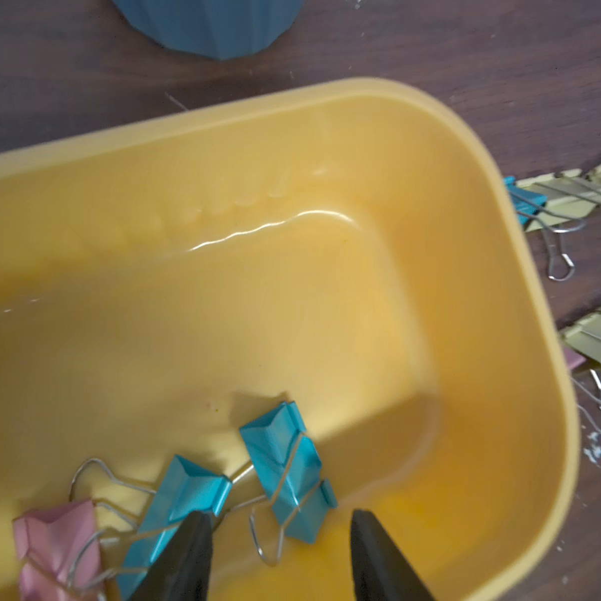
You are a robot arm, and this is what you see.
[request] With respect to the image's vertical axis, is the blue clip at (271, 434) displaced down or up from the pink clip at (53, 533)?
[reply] Up
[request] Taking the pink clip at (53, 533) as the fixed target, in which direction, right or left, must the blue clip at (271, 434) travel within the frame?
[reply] Left
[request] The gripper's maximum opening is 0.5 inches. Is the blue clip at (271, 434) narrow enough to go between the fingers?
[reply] No
